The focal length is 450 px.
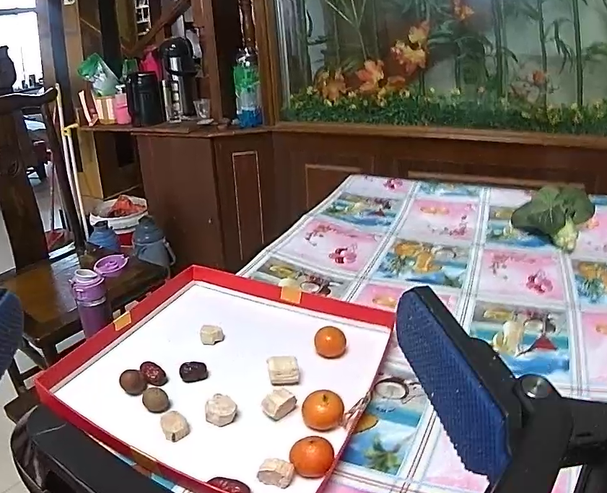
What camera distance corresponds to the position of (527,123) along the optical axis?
1397 mm

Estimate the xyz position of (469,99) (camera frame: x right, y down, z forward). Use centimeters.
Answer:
(61.9, -49.4, 147.1)

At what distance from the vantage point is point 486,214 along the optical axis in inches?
29.63

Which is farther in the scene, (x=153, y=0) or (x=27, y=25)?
(x=153, y=0)

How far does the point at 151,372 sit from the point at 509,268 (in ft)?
1.60

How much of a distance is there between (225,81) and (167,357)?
1.54 m

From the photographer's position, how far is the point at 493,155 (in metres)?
1.42

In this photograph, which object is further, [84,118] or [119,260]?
[84,118]

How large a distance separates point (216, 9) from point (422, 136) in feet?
3.21

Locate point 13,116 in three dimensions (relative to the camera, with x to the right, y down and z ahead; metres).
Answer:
(-0.822, -0.352, 1.036)

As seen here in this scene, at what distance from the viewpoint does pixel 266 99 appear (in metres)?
1.69

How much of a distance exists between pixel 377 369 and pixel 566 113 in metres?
1.38

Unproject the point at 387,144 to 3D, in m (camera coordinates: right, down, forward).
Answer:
(0.311, -0.353, 1.560)

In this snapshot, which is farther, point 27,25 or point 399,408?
point 27,25

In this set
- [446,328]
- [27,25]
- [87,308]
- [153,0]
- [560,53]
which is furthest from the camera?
[153,0]

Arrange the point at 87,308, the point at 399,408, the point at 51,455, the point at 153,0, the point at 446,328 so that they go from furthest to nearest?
the point at 153,0 > the point at 87,308 > the point at 399,408 > the point at 51,455 > the point at 446,328

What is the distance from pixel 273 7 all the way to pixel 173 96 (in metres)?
0.66

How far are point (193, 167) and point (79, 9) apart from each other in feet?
3.49

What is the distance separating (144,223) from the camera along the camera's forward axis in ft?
6.08

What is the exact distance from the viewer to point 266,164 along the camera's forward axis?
5.828ft

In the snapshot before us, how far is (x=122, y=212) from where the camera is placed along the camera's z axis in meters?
1.98

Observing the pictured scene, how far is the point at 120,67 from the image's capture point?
210.9 cm

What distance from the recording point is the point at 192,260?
198.2 cm
